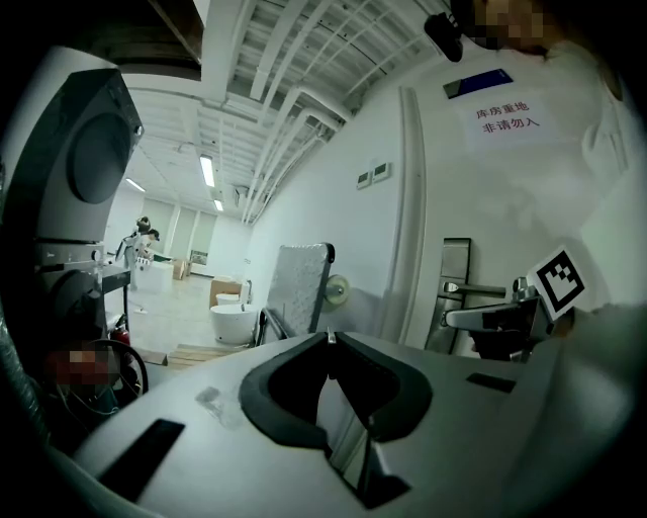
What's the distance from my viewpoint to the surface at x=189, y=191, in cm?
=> 323.5
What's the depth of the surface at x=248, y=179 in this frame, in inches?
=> 109.2
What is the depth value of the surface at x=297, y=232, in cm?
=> 132.0
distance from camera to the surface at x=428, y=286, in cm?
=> 36.1
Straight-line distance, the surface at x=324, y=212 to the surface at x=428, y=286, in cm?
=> 79.1
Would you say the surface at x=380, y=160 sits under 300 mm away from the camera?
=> no
